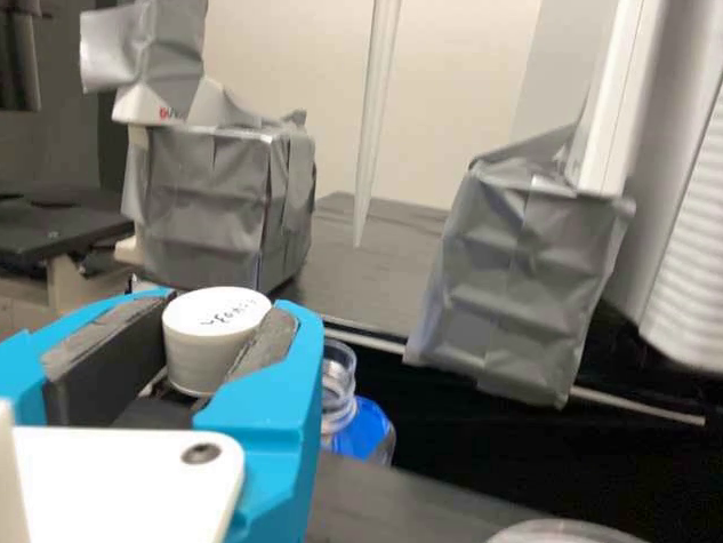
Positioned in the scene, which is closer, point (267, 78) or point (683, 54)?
point (683, 54)

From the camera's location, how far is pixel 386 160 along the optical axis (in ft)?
2.92

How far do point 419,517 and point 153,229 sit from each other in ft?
0.86

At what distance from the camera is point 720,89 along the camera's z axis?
0.775 ft

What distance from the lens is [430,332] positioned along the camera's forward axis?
0.30 metres

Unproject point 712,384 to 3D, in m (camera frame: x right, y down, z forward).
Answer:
(0.220, 0.071, 0.316)

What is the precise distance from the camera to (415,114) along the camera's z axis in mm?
856

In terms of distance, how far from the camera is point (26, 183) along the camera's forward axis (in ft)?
1.64

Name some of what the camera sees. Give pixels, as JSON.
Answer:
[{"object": "cap", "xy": [216, 322]}]

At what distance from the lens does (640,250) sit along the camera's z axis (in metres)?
0.29

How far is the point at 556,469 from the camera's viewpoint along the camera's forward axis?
0.50 m

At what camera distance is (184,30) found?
1.066ft

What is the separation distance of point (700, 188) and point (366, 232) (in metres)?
0.39

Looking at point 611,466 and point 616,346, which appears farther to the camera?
point 611,466

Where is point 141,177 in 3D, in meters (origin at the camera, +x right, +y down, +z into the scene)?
(-0.151, -0.064, 0.345)

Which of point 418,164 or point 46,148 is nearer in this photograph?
point 418,164

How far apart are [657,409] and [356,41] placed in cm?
74.4

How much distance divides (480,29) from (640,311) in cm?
65.1
